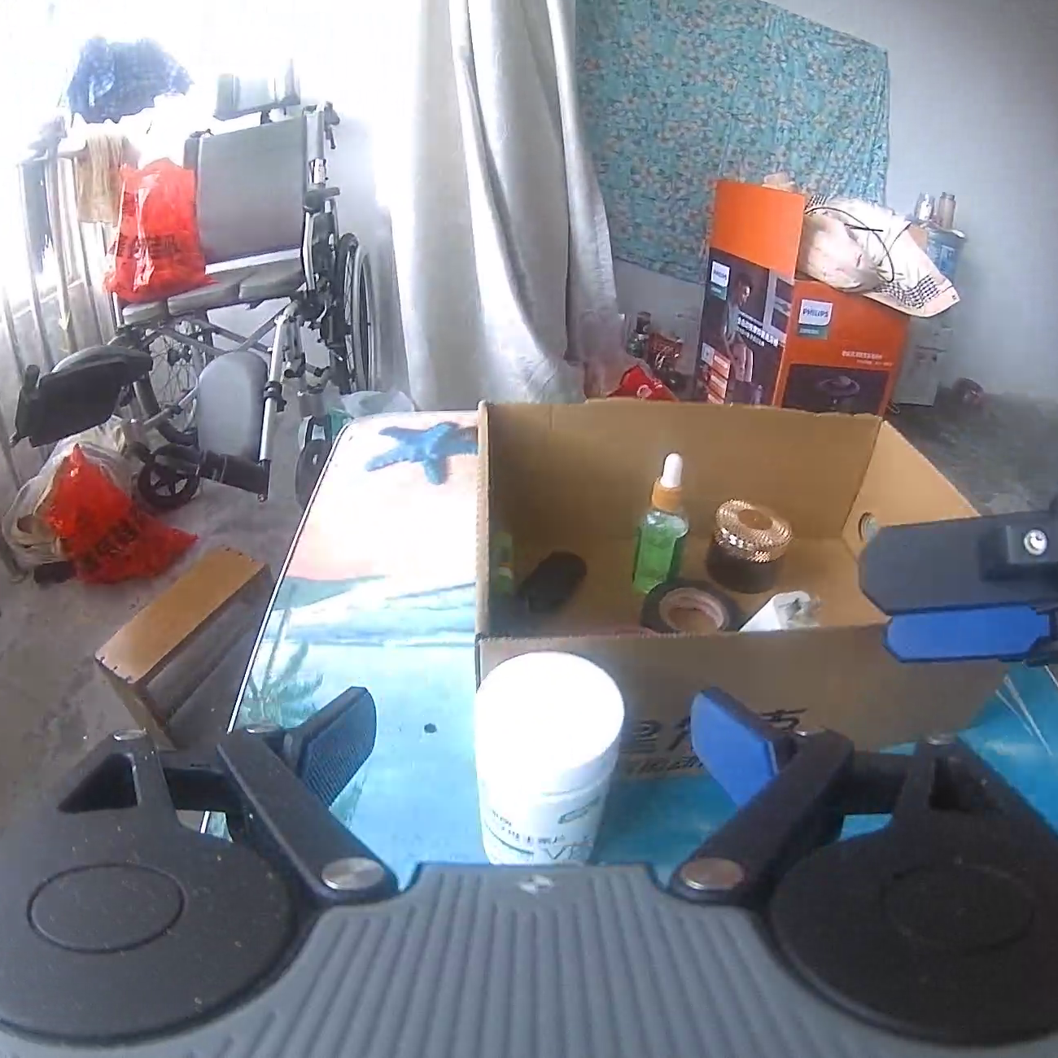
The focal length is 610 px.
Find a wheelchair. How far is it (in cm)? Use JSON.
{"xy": [233, 402], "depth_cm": 99.5}
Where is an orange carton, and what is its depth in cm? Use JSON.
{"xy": [797, 326], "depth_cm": 132.2}
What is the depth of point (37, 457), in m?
1.191
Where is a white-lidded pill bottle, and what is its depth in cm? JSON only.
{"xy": [549, 754], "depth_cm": 19.9}
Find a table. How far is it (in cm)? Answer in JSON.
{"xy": [382, 603], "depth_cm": 41.3}
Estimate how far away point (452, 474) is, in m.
0.552
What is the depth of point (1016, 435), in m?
1.997
